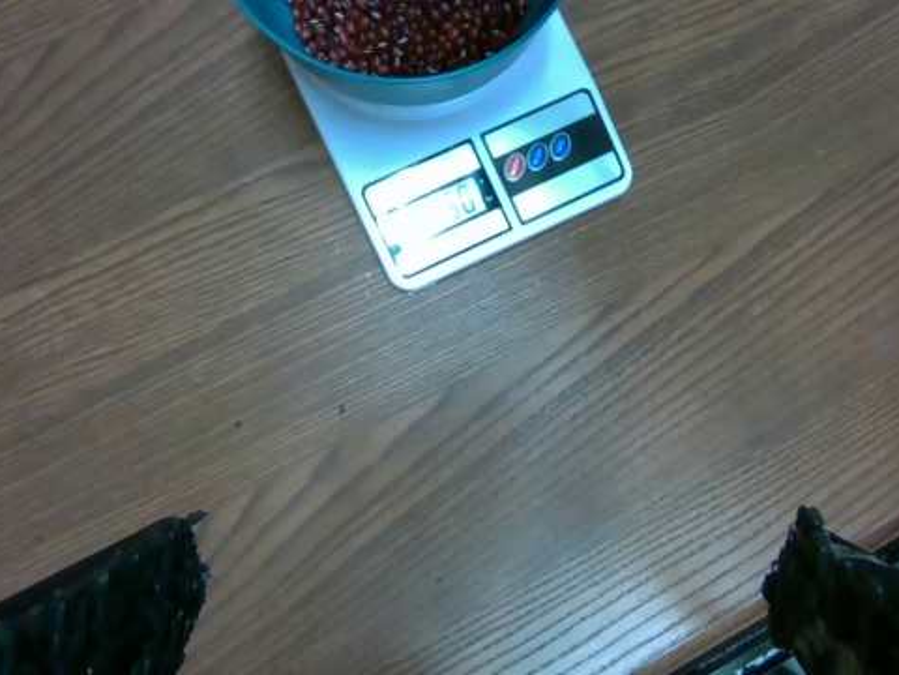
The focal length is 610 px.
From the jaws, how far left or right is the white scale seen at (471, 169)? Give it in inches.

left 0.6

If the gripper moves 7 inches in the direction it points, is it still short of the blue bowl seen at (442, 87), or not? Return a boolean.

true

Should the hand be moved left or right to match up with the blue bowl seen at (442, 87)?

left

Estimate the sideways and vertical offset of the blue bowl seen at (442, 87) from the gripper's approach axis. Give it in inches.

left 1.0, up 2.1

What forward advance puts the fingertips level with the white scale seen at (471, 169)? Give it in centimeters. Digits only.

27.5

